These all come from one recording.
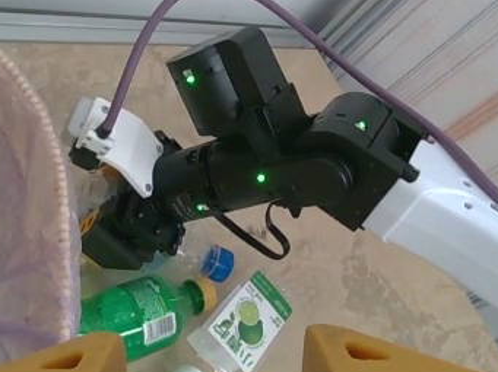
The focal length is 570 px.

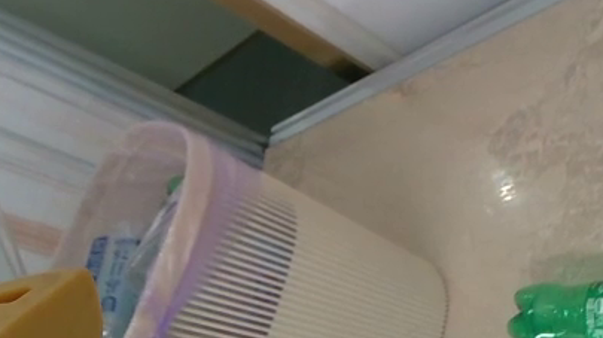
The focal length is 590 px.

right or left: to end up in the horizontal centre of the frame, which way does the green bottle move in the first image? right
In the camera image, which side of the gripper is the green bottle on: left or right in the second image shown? right
